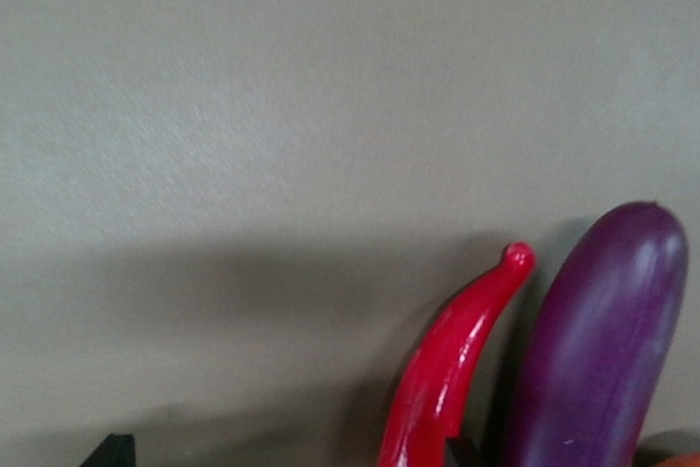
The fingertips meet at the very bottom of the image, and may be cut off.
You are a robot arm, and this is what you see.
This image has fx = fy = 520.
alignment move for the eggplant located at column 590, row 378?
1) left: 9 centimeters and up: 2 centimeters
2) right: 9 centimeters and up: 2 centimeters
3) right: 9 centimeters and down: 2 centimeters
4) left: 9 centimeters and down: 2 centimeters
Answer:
2
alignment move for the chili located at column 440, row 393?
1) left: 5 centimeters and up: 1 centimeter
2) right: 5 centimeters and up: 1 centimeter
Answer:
2
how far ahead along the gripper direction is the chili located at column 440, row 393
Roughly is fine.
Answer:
1 centimeter
